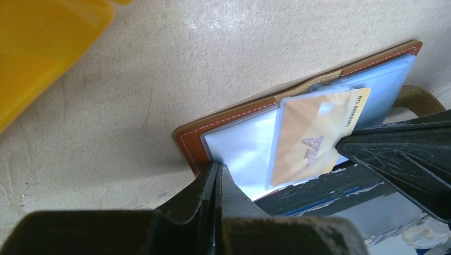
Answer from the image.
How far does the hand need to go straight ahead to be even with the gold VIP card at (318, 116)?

Only counting the approach direction, the gold VIP card at (318, 116) is forward of the fingertip plane by 1.9 cm.

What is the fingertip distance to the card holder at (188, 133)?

The card holder at (188, 133) lies roughly 3.8 cm from the fingertips.

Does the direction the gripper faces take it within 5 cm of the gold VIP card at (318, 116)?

No.

